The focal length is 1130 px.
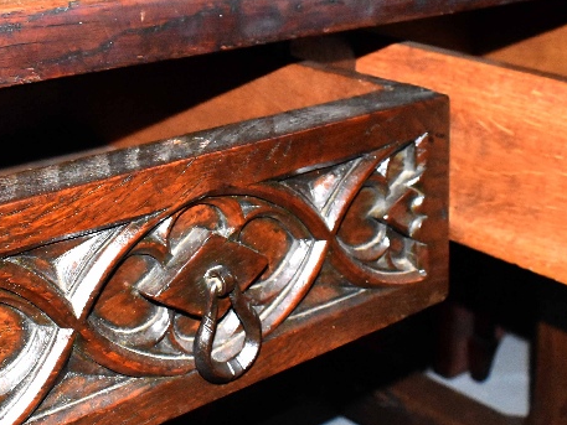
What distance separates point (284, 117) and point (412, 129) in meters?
0.11

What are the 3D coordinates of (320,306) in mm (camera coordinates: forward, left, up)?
(832, -27, -70)

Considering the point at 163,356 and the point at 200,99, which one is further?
the point at 200,99

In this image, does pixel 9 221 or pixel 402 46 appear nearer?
pixel 9 221

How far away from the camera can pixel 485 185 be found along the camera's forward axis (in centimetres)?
96

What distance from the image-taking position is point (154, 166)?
677 millimetres

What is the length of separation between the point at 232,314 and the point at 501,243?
285 mm

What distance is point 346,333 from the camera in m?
0.85

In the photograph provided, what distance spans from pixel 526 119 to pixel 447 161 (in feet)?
0.28

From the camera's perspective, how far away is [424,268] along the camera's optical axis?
2.90ft

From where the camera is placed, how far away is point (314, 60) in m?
1.06

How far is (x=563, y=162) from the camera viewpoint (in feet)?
2.91

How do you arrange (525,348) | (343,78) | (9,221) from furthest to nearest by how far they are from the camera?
(525,348)
(343,78)
(9,221)

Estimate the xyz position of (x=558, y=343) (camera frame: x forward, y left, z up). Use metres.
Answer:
(1.35, -0.33, -0.16)

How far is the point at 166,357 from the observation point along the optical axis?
2.41 feet

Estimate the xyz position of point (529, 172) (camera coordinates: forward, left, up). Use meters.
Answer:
(0.92, -0.20, 0.03)

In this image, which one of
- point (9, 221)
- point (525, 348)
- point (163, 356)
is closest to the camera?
point (9, 221)

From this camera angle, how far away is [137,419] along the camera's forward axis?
2.41ft

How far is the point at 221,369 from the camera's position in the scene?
0.75 metres

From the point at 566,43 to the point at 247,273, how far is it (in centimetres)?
79

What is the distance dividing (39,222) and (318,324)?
0.86 feet

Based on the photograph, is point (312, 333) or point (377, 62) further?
point (377, 62)

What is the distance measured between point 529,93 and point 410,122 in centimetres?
13
